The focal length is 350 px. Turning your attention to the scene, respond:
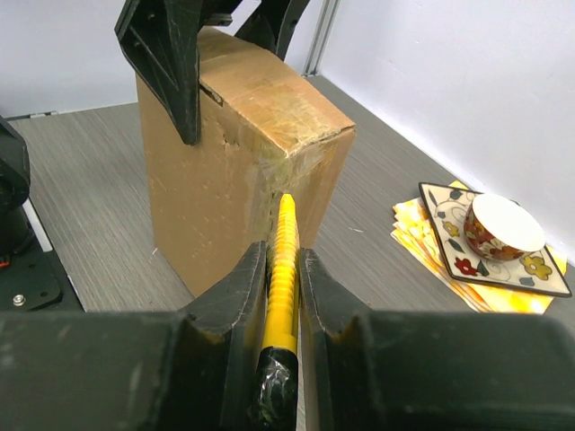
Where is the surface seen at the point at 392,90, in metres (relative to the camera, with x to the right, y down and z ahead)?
(0.243, -0.295, 0.825)

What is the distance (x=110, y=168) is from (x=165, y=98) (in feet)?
1.074

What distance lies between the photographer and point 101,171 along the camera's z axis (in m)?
0.507

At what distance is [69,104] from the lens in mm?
637

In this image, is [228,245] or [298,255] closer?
[298,255]

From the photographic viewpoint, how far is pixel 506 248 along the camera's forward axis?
502 millimetres

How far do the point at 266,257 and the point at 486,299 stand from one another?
0.473 meters

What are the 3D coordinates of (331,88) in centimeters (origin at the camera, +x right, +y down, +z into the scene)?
(10.7, -32.1, 88.8)

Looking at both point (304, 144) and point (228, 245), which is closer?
point (304, 144)

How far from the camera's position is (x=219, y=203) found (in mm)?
263

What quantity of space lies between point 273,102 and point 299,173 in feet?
0.157

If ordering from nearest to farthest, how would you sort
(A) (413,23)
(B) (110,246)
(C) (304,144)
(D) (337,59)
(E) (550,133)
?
(C) (304,144), (B) (110,246), (E) (550,133), (A) (413,23), (D) (337,59)

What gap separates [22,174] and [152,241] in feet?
0.537

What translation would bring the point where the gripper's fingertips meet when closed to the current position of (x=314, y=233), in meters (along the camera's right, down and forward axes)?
(0.023, -0.003, 0.131)

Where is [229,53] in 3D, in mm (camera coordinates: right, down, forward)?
(-41, -112, 243)

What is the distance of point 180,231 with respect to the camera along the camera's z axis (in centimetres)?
34.9

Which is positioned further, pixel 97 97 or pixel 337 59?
pixel 337 59

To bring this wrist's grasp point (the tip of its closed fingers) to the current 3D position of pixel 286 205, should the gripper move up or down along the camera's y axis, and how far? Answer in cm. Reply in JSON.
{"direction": "up", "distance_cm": 2.3}

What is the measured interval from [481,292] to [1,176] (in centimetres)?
57.9

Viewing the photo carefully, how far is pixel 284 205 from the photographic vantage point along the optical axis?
177 mm

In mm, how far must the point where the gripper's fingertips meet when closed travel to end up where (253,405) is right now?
73

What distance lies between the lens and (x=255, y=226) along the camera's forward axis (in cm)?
24.0

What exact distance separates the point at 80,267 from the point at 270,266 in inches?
14.07

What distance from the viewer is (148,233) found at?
0.453m

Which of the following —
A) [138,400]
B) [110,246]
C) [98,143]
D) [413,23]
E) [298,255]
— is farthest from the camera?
[413,23]

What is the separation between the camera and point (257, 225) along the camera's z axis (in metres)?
0.238

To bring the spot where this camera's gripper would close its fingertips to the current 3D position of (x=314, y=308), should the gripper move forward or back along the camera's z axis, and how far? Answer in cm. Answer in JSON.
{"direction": "back", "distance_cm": 6.6}
